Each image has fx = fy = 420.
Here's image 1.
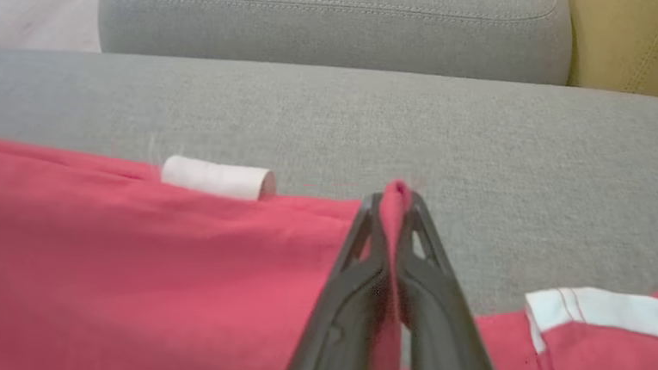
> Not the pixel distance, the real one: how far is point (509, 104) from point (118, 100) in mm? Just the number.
263
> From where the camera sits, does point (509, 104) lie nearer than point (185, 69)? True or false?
True.
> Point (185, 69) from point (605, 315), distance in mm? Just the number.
308
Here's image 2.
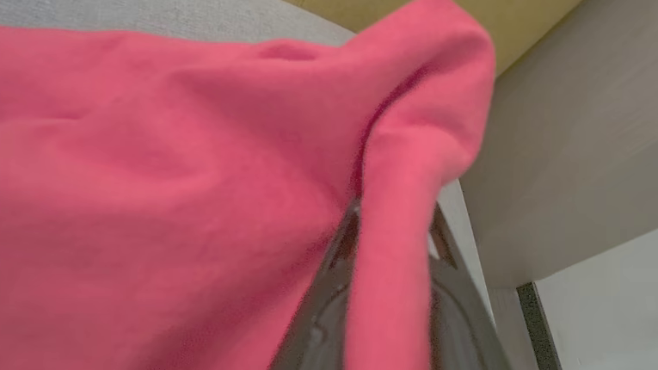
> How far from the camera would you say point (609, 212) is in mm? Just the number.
495
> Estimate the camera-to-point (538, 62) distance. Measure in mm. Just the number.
482
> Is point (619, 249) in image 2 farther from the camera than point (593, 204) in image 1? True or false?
True.
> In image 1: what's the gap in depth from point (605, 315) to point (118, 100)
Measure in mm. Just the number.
153
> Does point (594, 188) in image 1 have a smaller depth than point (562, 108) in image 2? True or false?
True.
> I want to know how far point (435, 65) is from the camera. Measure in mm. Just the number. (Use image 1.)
444
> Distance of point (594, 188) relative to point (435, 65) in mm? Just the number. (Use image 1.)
261
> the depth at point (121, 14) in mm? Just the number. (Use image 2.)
258
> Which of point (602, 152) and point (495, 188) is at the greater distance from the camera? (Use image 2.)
point (495, 188)
